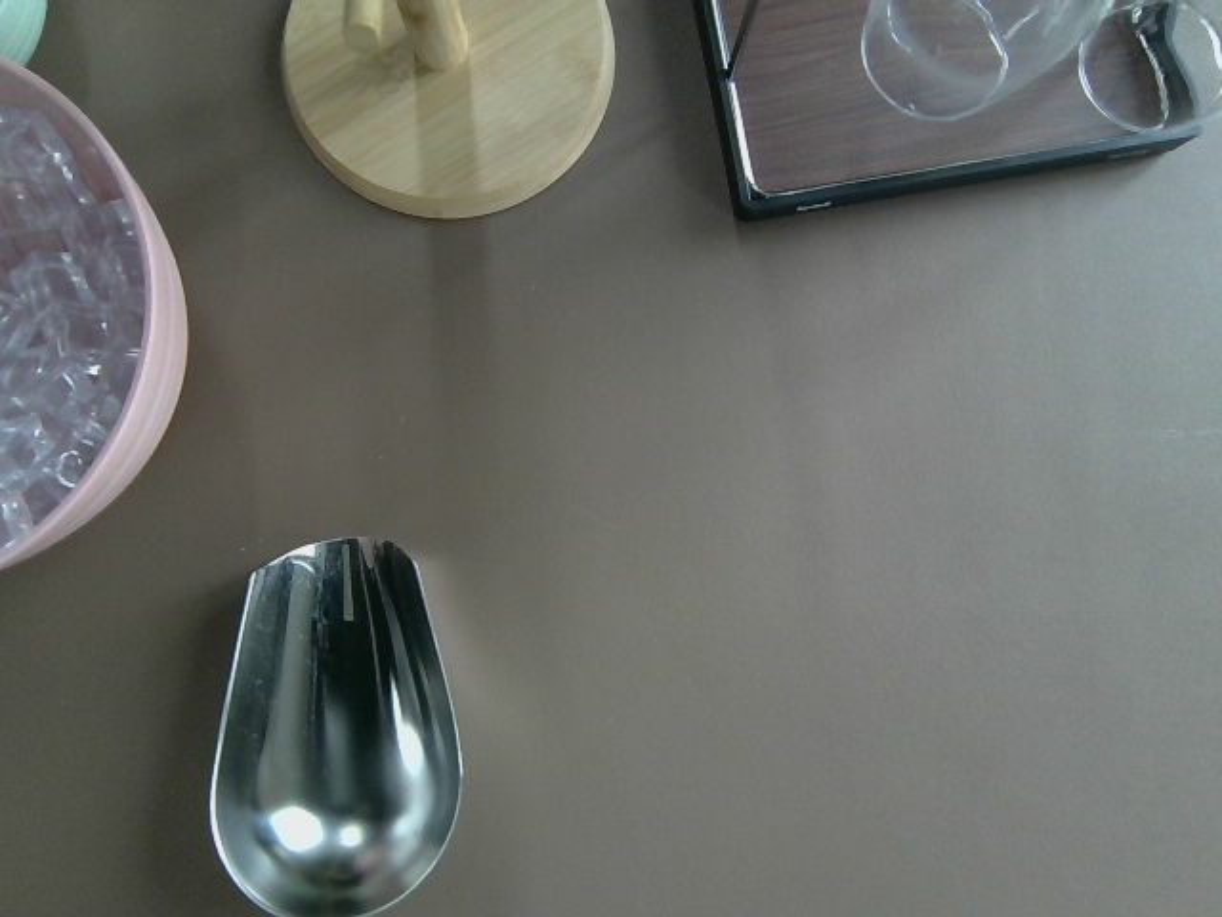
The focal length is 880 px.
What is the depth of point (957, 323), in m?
0.41
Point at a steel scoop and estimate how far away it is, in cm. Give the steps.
Pixel: (333, 763)
Endpoints: (220, 727), (455, 727)
Apparent size = 455 − 220 = 235 px
True size ≈ 9.4 cm
Depth = focal length × true size ÷ apparent size = 880 × 9.4 ÷ 235 = 35.2 cm
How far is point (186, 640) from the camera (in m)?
0.39
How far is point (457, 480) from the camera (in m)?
0.40
